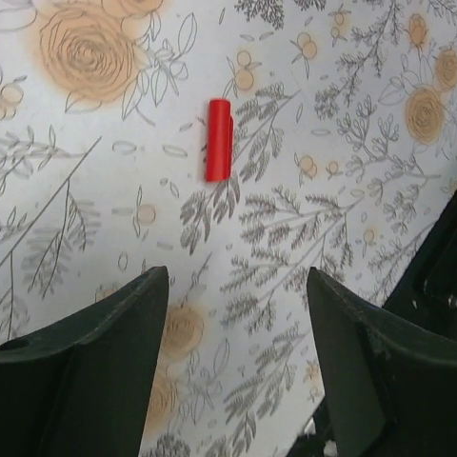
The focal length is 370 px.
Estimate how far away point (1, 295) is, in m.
0.161
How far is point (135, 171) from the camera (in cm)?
18.1
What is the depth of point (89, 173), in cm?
17.2
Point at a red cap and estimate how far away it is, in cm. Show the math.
Location: (217, 139)
Edge pixels: (218, 181), (221, 99)
Span in the image = sqrt((221 - 218)**2 + (181 - 99)**2) = 82 px
True span ~ 4.1 cm
Distance from the camera = focal length * true span / span in the image = 370 * 4.1 / 82 = 18.5 cm
